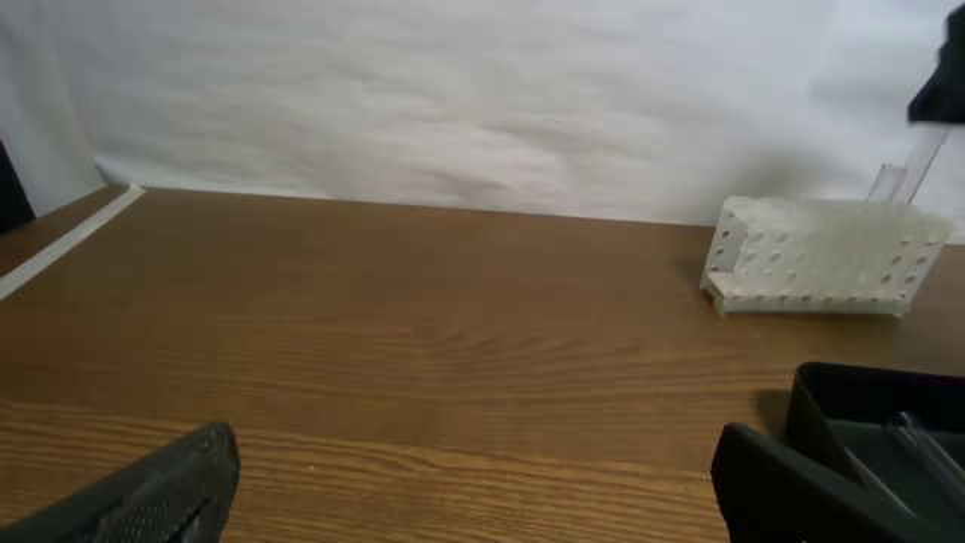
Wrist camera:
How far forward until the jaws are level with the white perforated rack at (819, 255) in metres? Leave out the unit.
0.33
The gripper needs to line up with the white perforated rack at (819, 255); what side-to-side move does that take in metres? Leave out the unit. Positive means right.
+0.28
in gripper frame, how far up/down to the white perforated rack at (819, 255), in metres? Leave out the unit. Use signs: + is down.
+0.10
